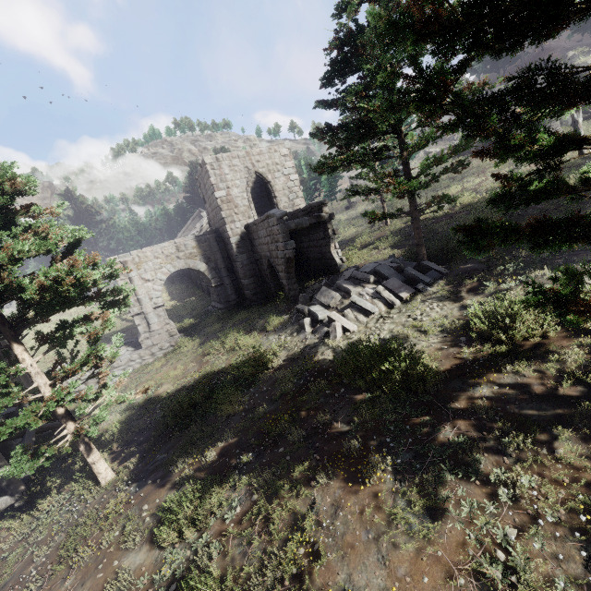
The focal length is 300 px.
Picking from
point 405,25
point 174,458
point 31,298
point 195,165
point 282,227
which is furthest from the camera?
point 195,165

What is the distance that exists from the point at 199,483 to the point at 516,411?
645 cm

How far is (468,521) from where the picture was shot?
13.1 ft

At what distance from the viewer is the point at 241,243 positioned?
19.5 m

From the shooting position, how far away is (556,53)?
192ft

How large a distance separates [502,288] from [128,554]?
443 inches

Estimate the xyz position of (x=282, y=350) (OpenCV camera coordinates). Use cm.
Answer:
(-52, 214, 1153)

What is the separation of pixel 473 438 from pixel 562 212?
12.4 m

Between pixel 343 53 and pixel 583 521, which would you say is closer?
pixel 583 521

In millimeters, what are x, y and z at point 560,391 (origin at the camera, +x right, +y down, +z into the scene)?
(4640, 1670, 5164)

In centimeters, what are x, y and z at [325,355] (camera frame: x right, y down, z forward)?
(96, 190, 944)

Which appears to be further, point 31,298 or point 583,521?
point 31,298

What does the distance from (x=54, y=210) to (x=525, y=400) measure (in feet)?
36.6

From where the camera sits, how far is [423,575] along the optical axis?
3.66m

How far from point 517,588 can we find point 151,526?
249 inches

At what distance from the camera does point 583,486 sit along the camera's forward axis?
12.8 feet

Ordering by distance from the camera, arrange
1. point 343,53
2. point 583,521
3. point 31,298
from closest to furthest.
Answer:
point 583,521, point 31,298, point 343,53

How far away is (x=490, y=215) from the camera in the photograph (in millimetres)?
14734

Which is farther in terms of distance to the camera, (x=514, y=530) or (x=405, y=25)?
(x=514, y=530)

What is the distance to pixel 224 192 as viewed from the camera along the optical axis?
18.7m

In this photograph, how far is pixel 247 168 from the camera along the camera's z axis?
19.2 metres

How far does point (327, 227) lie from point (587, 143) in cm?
1325

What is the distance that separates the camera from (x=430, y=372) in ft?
20.6
